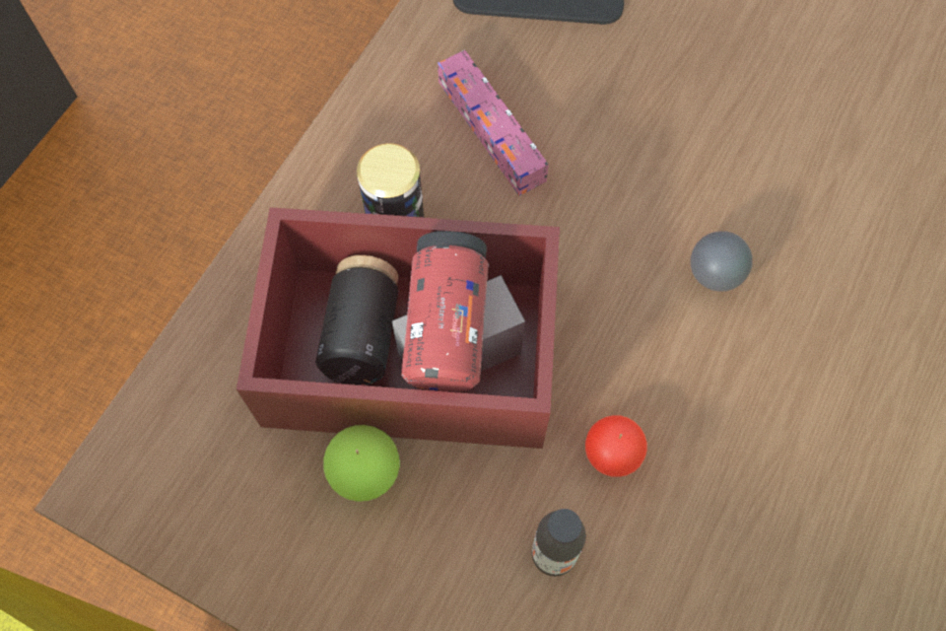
**Question:** Let me know the depth of the can @ (390,181). (Unit: cm) Digits only.
**Answer:** 105.6

**Question:** Checking: how far is the can @ (390,181) from the ball @ (721,260)? (Unit: cm) Digits only.
**Answer:** 36.2

**Question:** Is the spot at (610,193) located more distant from the camera compared to the spot at (455,352)? Yes or no?
**Answer:** Yes.

**Question:** Distance of the jar @ (358,321) from the lens? (Unit: cm) Digits only.
**Answer:** 103.4

**Question:** The spot at (247,344) — depth? (Unit: cm) Digits only.
**Answer:** 98.5

